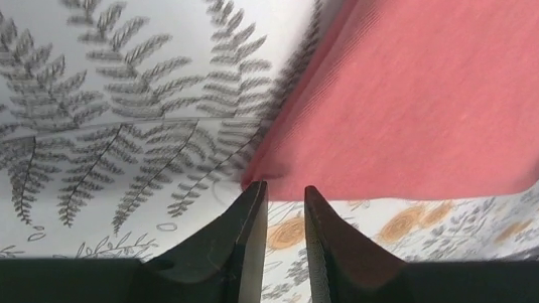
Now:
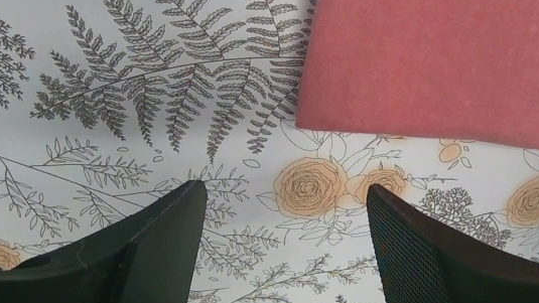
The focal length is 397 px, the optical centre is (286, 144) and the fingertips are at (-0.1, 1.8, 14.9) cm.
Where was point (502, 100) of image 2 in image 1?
[424, 171]
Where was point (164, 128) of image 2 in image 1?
[55, 200]
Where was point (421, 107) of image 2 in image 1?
[364, 178]
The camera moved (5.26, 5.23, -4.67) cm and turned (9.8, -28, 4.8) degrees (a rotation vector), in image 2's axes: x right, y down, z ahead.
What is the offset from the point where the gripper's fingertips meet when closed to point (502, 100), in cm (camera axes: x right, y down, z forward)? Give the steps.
Match in image 1: (424, 171)
Lens distortion: small
Corrected for the turn = (424, 171) rotated by (-9.8, 28, -4.8) degrees = (732, 240)
Shift in x = 732 - 502 = 230 px
Pixels from centre = 732 - 286 = 446 px
Depth = (focal length * move right - pixels from centre * move ahead) / shift = (397 * 5.26 - 446 * (-4.67)) / 230 = (2088.22 - (-2082.82)) / 230 = 4171.04 / 230 = 18.1 cm
Right of the camera: about 10.0 cm
Down from the camera: about -2.1 cm
Offset = (right, down, depth) - fingertips = (10.0, -2.1, 18.1) - (-0.1, 1.8, 14.9) = (10.1, -3.9, 3.2) cm
Between the fingers? no
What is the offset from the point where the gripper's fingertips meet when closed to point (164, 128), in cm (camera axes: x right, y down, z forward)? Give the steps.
Match in image 1: (55, 200)
Lens distortion: small
Corrected for the turn = (55, 200) rotated by (-9.8, 28, -4.8) degrees = (274, 270)
Shift in y = 270 - 128 = 142 px
Pixels from centre = 270 - 144 = 126 px
Depth = (focal length * move down - pixels from centre * move ahead) / shift = (397 * 5.23 - 126 * (-4.67)) / 142 = (2076.31 - (-588.42)) / 142 = 2664.73 / 142 = 18.8 cm
Right of the camera = (x - centre x) * depth / focal length = (164 - 286) * 18.8 / 397 = -5.8 cm
Down from the camera = (y - centre y) * depth / focal length = (128 - 144) * 18.8 / 397 = -0.8 cm
Offset = (right, down, depth) - fingertips = (-5.8, -0.8, 18.8) - (-0.1, 1.8, 14.9) = (-5.7, -2.6, 3.9) cm
Between the fingers? no
